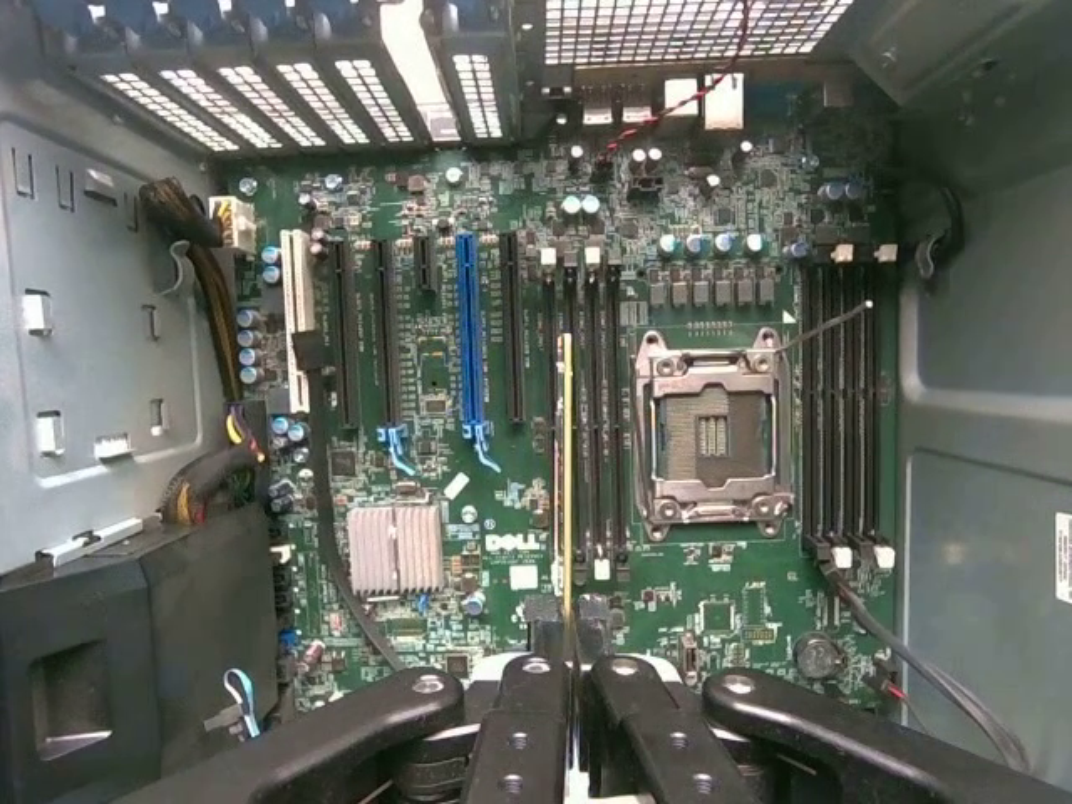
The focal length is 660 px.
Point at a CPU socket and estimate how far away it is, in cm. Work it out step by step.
Position in the image: (712, 406)
Edges: (709, 350), (714, 521)
Span in pixels = √((714 - 709)² + (521 - 350)²) = 171 px
Physical span ≈ 8.3 cm
Depth = focal length × physical span / span in pixels = 660 × 8.3 / 171 = 32.0 cm
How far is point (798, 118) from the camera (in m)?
0.312
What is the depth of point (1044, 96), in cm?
22.3
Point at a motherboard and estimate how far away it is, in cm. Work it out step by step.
Position in the image: (593, 392)
Edges: (258, 398), (891, 394)
Span in pixels = √((891 - 258)² + (398 - 394)²) = 633 px
Physical span ≈ 31.0 cm
Depth = focal length × physical span / span in pixels = 660 × 31.0 / 633 = 32.3 cm
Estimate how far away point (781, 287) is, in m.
0.317
